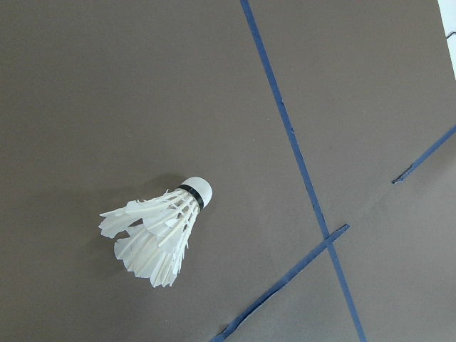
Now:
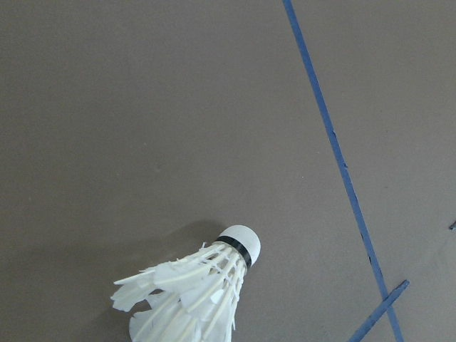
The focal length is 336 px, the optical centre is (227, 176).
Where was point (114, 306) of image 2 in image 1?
[102, 233]
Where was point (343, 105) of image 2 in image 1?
[291, 78]
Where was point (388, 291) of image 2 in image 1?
[329, 232]
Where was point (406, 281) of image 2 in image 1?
[347, 225]
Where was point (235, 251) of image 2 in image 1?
[190, 195]
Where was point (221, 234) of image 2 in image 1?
[182, 183]
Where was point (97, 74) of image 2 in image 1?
[80, 62]
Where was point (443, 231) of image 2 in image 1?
[385, 185]
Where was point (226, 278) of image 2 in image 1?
[180, 213]
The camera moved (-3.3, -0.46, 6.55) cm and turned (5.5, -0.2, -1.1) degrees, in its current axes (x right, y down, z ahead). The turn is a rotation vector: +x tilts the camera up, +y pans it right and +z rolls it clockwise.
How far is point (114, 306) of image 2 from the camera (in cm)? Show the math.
In image 1: (102, 233)
Lens distortion: small
With the camera's turn undone = (102, 233) rotated by (-5.5, 0.2, 1.1) degrees = (99, 264)
Parallax in y = 264 - 306 = -42 px
Pixels from centre = 264 - 176 = 88 px
Depth = (focal length * move down - pixels from centre * move ahead) / parallax = (336 * (-0.46) - 88 * 6.55) / (-42) = (-154.56 - 576.4) / (-42) = -730.96 / (-42) = 17.4 cm
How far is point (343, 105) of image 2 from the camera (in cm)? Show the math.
In image 1: (291, 78)
Lens distortion: small
With the camera's turn undone = (291, 78) rotated by (-5.5, 0.2, 1.1) degrees = (292, 113)
Parallax in x = 292 - 343 = -51 px
Pixels from centre = 292 - 227 = 65 px
Depth = (focal length * move right - pixels from centre * move ahead) / parallax = (336 * (-3.3) - 65 * 6.55) / (-51) = (-1108.8 - 425.75) / (-51) = -1534.55 / (-51) = 30.1 cm
